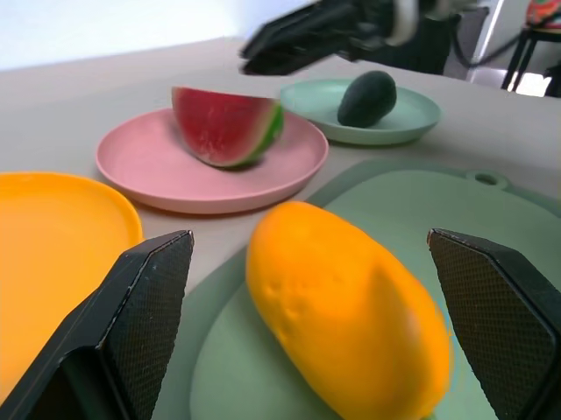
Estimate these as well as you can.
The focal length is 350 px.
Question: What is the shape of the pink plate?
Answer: The pink plate is round.

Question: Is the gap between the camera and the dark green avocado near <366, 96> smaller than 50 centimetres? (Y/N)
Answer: Y

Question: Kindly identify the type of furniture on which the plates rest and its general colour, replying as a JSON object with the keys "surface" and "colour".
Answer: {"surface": "table", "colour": "light grey"}

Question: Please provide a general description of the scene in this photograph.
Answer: The photograph shows a tabletop with several coloured plates and what appear to be pieces of produce, including a red wedge with a green rind and a dark green oval item. A yellow-orange, elongated object lies on a green surface between the dark gripper fingers in the foreground. Another dark robotic gripper is visible, out of focus, near the top of the image.

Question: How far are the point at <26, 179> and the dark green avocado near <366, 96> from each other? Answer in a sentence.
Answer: As the crow flies, the point at <26, 179> to the dark green avocado near <366, 96> is 31.5 centimetres.

